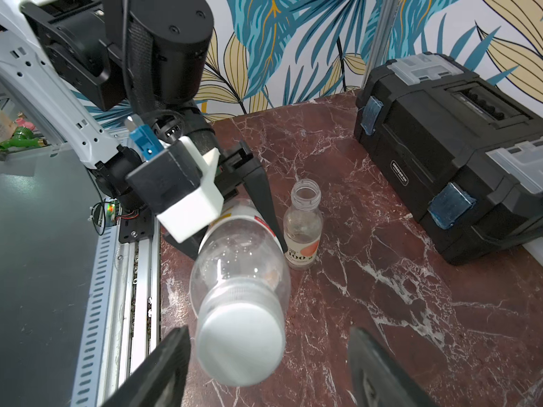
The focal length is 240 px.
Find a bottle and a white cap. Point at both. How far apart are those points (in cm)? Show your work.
Bottle: pixel (240, 278), depth ~ 10.9 cm
White cap: pixel (240, 339), depth ~ 9.4 cm
Gap across the image ~ 1.9 cm
Depth gap = 10.9 - 9.4 = 1.5 cm
Straight-line distance = sqrt(gap across the image**2 + depth gap**2) = sqrt(1.9**2 + 1.5**2) = 2.4 cm
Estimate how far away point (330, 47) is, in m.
0.729
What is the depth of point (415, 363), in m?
0.368
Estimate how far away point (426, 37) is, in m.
0.603
